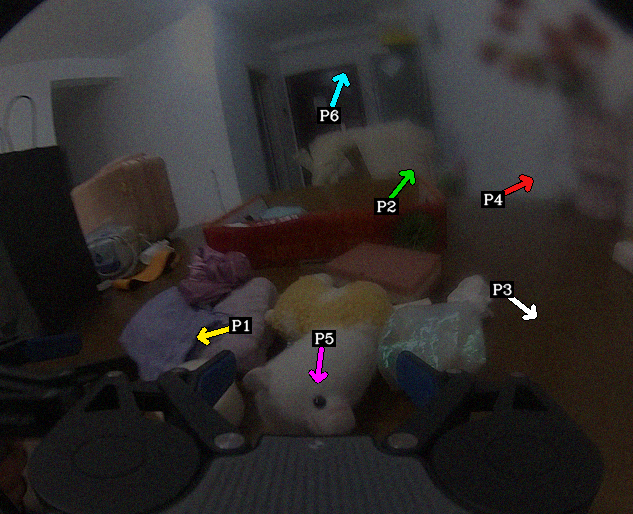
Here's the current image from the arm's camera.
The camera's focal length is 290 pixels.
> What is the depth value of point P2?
Estimated at 40 inches.
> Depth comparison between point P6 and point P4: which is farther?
That would be point P6.
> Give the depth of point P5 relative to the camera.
6 inches or so.
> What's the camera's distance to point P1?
Somewhere near 8 inches.
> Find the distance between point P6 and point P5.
It comes to 190 inches.
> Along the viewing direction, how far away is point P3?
Looks like 8 inches.
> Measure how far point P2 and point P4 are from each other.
roughly 18 inches
